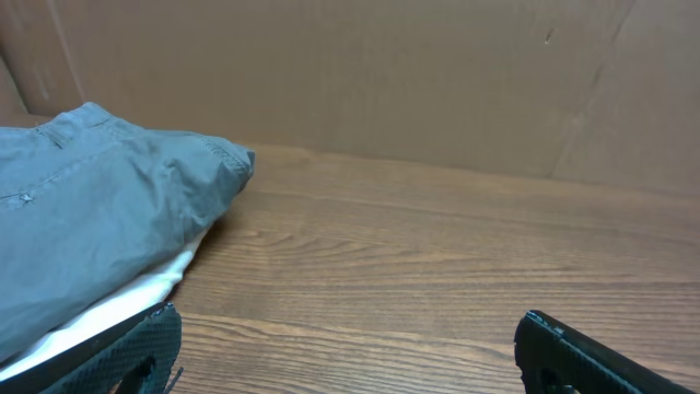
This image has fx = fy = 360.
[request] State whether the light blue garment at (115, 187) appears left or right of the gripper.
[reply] Left.
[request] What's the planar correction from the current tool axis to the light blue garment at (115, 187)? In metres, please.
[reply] Left 0.190m and down 0.045m.
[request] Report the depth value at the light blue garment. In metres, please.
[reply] Approximately 0.285m.
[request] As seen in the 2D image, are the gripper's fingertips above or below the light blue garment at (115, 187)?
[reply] Below.
